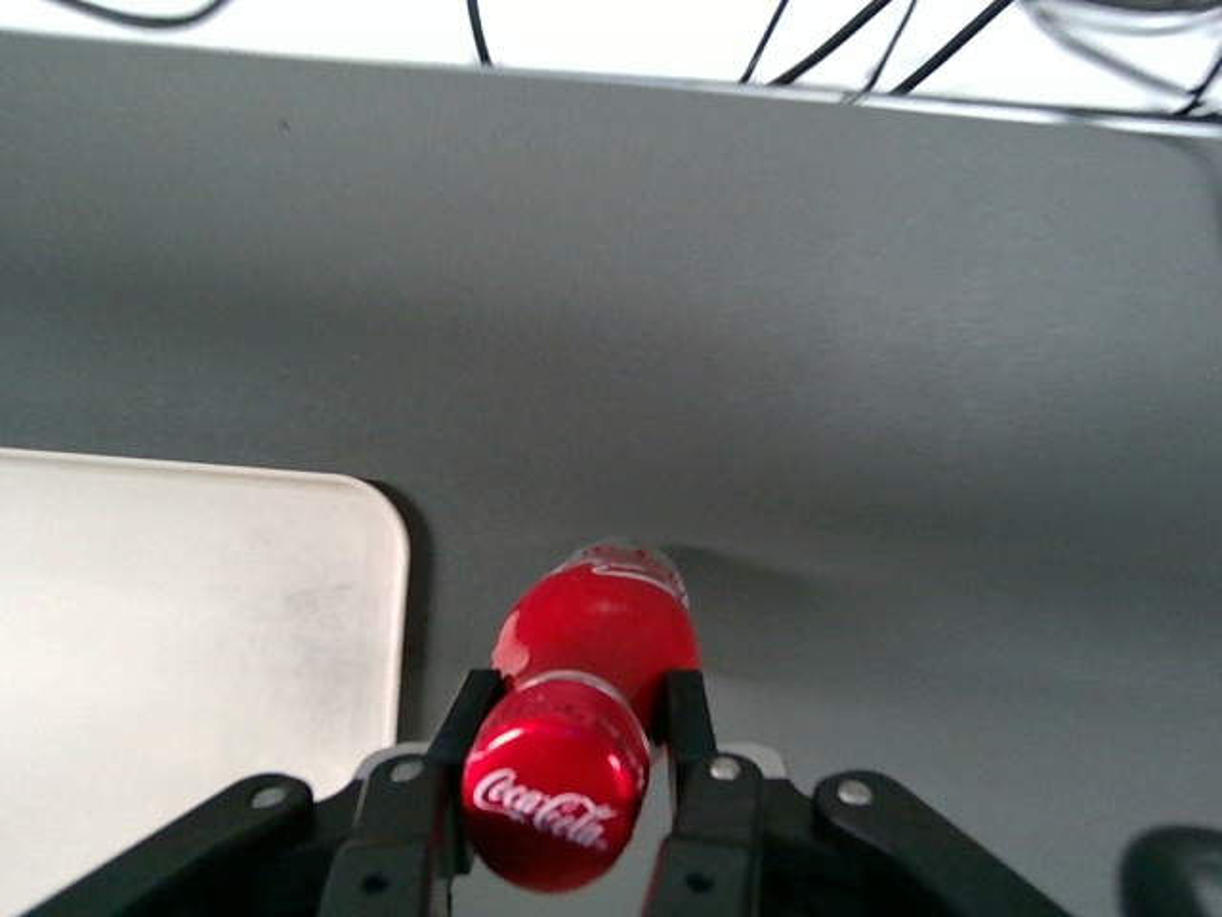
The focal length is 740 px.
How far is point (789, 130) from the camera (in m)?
0.329
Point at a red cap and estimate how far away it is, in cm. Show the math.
Position in the image: (558, 763)
Opposite edges: (469, 752), (638, 808)
Apparent size = sqrt((638 - 469)**2 + (808 - 752)**2) = 178 px
True size ~ 2.6 cm
Distance from the camera = focal length * true size / apparent size = 740 * 2.6 / 178 = 10.8 cm
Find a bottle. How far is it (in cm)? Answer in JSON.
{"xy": [587, 644], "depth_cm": 14.9}
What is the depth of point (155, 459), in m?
0.333
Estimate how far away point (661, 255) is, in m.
0.330
